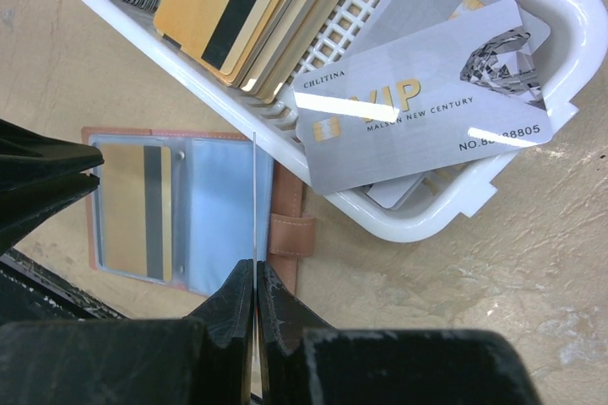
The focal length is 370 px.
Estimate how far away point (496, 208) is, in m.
0.169
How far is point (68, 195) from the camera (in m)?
0.183
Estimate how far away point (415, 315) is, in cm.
19.1
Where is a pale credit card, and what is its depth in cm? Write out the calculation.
Position in the image: (426, 105)
Endpoints: (402, 38), (433, 168)
Span in pixels = sqrt((433 - 402)^2 + (168 - 38)^2) = 134 px
Physical span: about 5.3 cm
Distance = focal length * physical span / span in pixels = 370 * 5.3 / 134 = 14.6 cm
